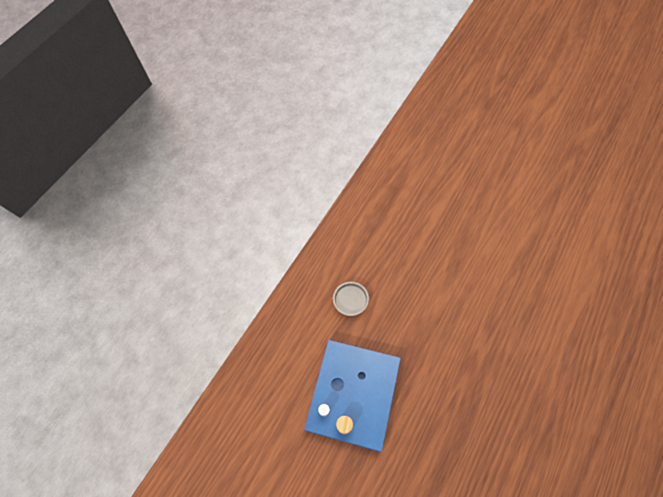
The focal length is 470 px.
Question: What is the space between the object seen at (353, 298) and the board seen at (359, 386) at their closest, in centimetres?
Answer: 5.2

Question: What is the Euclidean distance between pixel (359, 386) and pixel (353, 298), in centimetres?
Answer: 15.9

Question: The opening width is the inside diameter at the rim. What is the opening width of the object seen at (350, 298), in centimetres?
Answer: 5.9

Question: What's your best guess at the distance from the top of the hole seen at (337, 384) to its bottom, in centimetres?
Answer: 1.0

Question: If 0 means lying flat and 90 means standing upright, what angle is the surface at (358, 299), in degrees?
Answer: 0

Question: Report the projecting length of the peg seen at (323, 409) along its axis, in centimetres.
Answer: 2.2

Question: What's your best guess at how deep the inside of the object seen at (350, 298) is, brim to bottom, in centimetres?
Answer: 0.9

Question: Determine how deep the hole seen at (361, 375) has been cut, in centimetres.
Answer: 1.3

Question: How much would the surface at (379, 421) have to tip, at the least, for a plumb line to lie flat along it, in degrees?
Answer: 90

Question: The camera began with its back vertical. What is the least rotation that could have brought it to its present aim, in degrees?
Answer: 65

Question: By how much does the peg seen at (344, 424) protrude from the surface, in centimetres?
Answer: 2.3

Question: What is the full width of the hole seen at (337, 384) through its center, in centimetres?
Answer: 2.2

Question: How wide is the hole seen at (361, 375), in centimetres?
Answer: 1.3

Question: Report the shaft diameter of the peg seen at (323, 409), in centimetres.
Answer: 1.6

